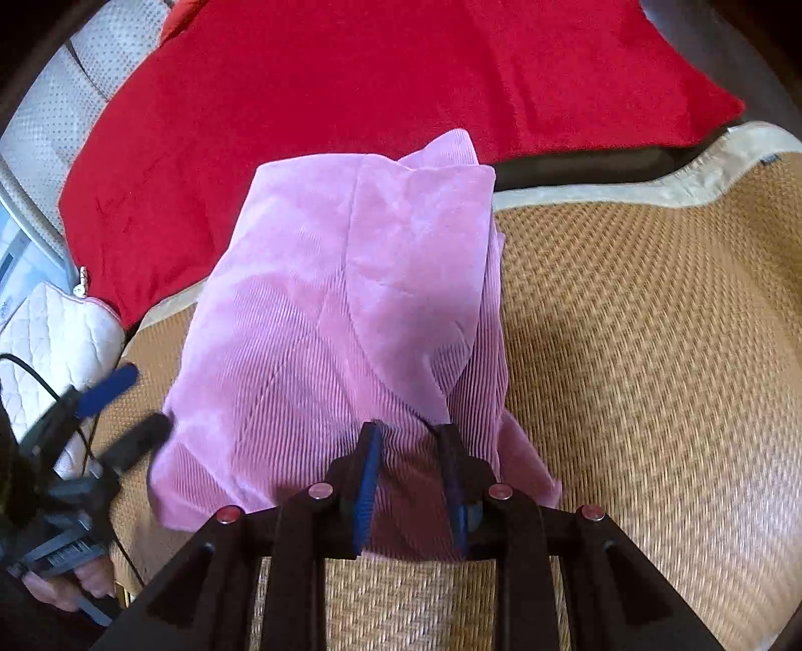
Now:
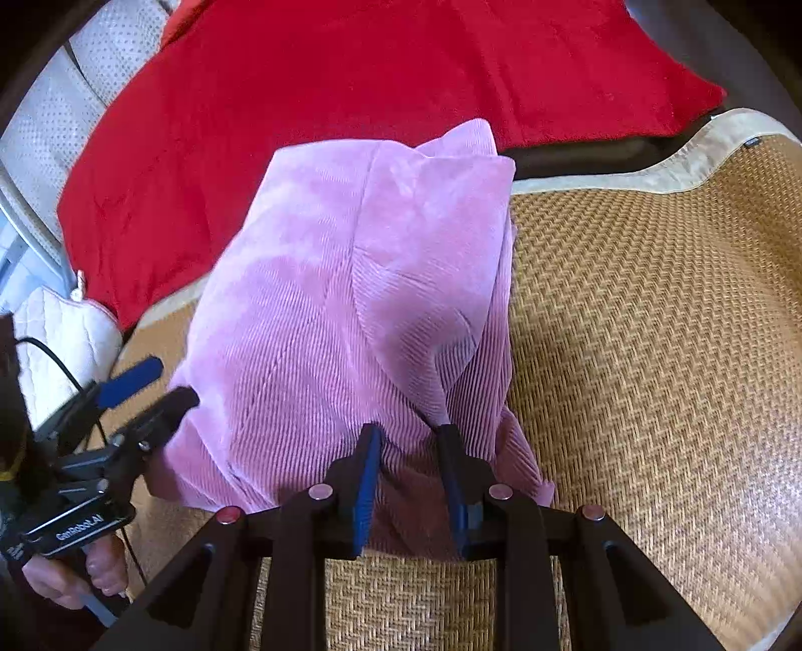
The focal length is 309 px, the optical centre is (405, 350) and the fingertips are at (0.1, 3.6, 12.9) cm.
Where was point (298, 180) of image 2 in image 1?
[283, 196]
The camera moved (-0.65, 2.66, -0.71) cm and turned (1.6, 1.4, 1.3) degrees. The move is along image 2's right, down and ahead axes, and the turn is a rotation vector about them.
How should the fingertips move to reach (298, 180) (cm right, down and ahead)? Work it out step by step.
Match in image 1: (283, 196)
Lens distortion: too large to triangulate
Depth by eye ≈ 17.0 cm
Right of the camera ≈ -6.9 cm
Down from the camera ≈ -11.1 cm
Offset = (right, down, depth) - fingertips = (-6.9, -11.1, 17.0) - (0.1, 3.6, 12.9) = (-7.0, -14.7, 4.1) cm
Between the fingers? no
